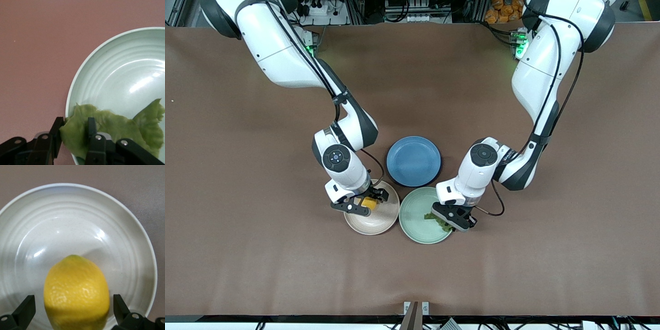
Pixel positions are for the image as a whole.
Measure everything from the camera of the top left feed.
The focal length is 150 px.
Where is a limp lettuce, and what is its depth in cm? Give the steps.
Location: (114, 130)
Opposite edges: (60, 130), (161, 128)
Apparent span = √((161 − 60)² + (130 − 128)²) = 101 px
Actual span ≈ 10.3 cm
Depth = focal length × actual span ÷ apparent span = 150 × 10.3 ÷ 101 = 15.3 cm
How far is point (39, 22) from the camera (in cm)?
22.4
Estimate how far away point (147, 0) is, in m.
0.22
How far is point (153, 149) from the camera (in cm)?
15.0
